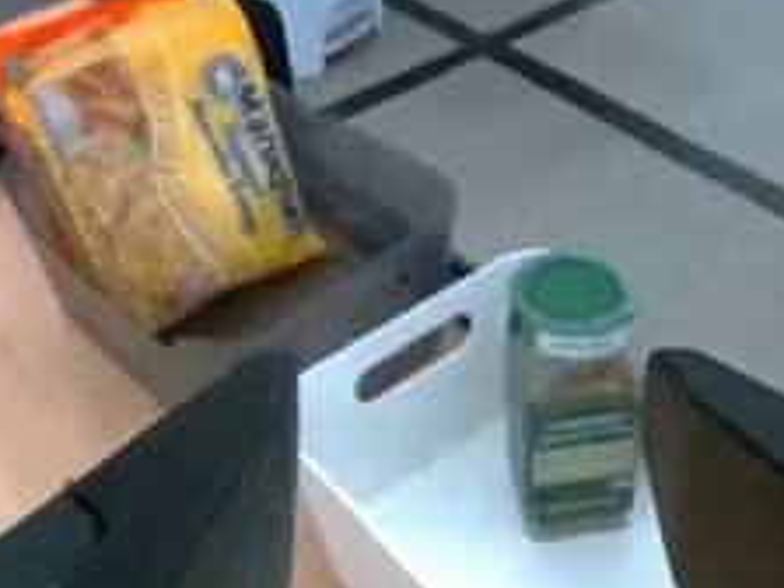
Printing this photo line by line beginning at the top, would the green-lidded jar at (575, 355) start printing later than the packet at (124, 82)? Yes.
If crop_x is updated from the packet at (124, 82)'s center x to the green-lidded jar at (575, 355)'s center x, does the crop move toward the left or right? Right.
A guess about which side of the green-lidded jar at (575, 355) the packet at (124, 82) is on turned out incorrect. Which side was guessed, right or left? Right.
